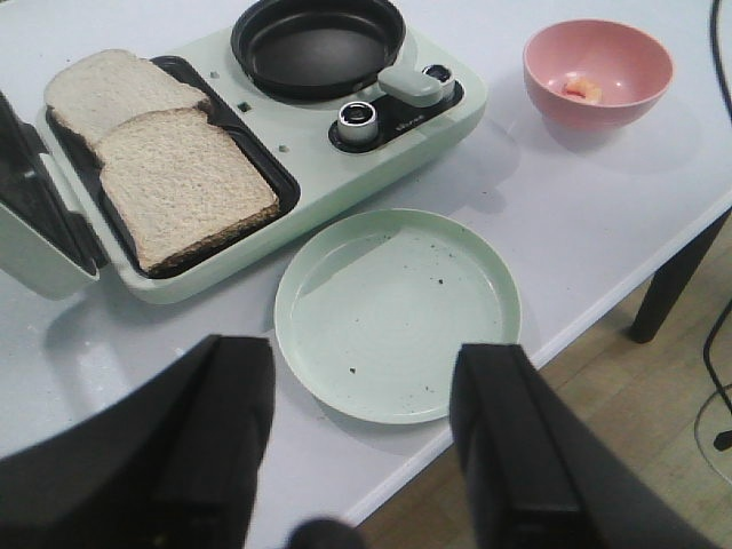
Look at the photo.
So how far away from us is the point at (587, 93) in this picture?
It's about 566 millimeters away.
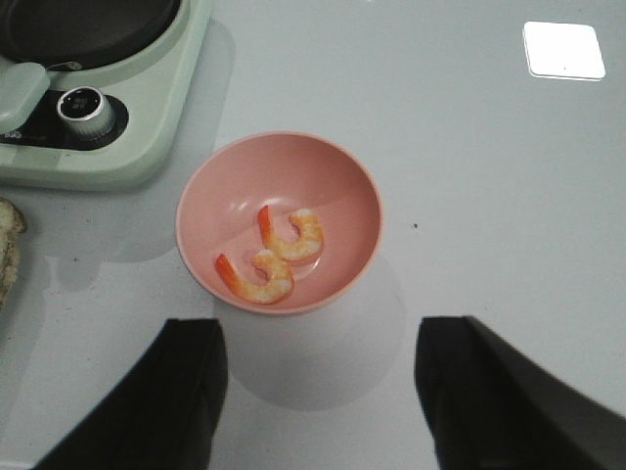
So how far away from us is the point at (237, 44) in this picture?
It's about 467 millimeters away.
